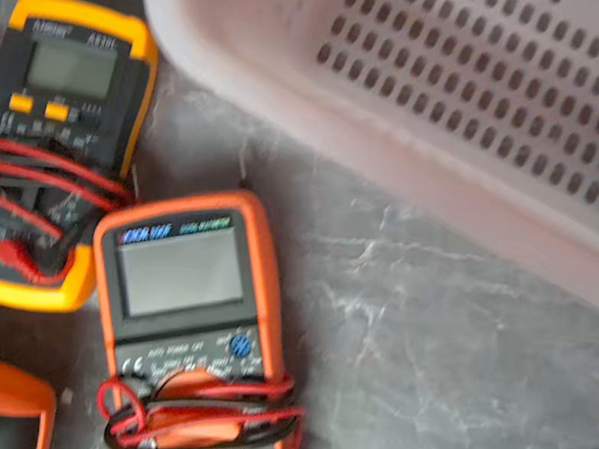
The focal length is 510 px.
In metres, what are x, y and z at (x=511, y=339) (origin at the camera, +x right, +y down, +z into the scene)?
(0.109, 0.054, 0.261)

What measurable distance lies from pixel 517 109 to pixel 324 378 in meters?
0.16

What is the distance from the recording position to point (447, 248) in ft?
0.87

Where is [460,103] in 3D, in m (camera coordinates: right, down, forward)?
(0.084, -0.059, 0.261)

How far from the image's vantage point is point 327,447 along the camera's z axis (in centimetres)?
27.3

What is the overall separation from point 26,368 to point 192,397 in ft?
0.39

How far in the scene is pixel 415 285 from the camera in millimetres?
268

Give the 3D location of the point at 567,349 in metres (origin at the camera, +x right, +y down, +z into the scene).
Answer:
(0.136, 0.058, 0.258)

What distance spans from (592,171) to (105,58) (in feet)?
0.82

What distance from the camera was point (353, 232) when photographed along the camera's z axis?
273mm

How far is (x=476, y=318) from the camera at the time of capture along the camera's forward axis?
264mm

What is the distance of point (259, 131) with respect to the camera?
0.917 feet

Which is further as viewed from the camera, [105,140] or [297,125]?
[105,140]

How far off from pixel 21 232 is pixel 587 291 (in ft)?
0.79

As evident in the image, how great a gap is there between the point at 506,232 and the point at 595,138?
0.424 feet

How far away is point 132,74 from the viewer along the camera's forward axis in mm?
257

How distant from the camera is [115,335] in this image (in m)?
0.25

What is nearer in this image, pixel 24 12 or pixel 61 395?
pixel 24 12

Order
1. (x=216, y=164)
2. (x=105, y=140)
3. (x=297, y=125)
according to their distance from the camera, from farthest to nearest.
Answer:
(x=216, y=164), (x=105, y=140), (x=297, y=125)

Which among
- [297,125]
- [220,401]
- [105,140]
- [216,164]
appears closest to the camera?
[297,125]

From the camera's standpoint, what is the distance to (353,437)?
10.67 inches

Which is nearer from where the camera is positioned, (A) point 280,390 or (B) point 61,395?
(A) point 280,390

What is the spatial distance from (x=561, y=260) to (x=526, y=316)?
0.363ft
